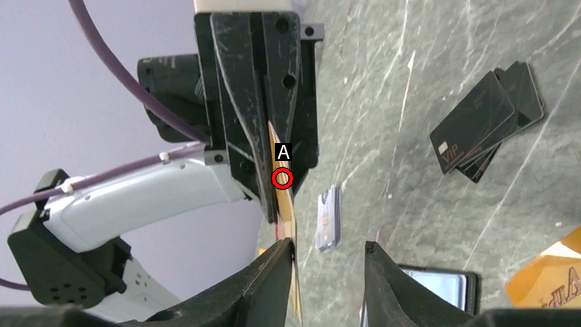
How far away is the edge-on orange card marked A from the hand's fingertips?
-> 0.05 m.
